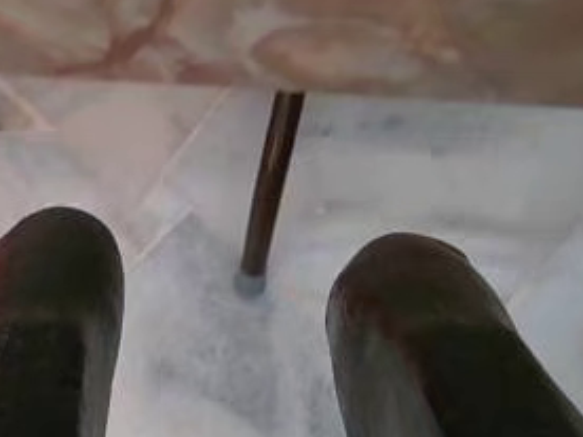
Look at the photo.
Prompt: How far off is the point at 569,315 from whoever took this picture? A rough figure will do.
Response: 76 cm

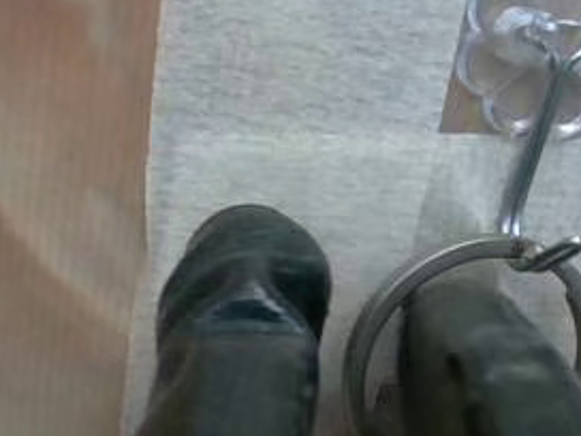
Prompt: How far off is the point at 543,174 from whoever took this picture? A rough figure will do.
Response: 11 cm

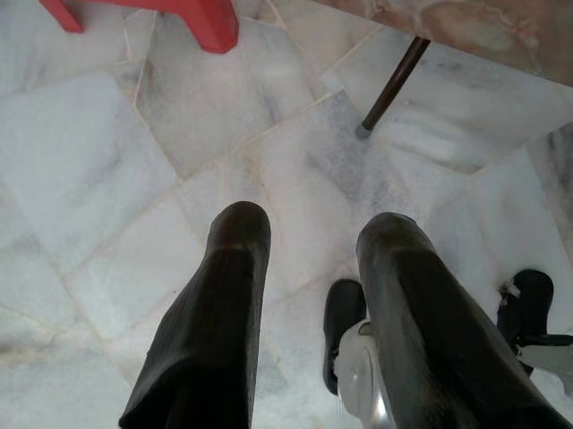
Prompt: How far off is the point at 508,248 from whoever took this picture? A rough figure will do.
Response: 63 cm

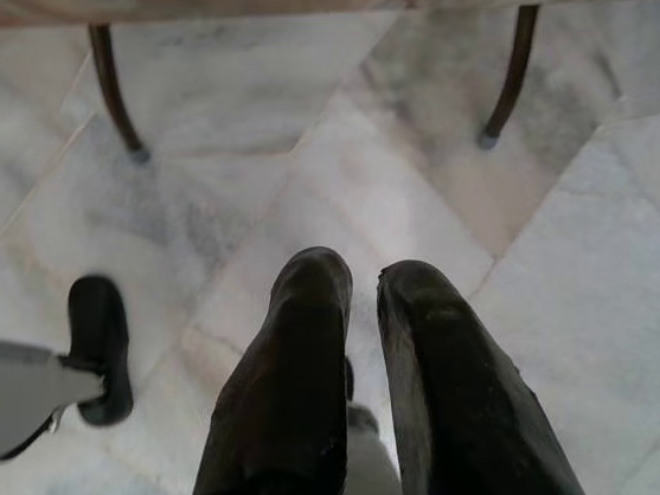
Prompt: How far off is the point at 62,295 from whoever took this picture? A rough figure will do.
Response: 64 cm

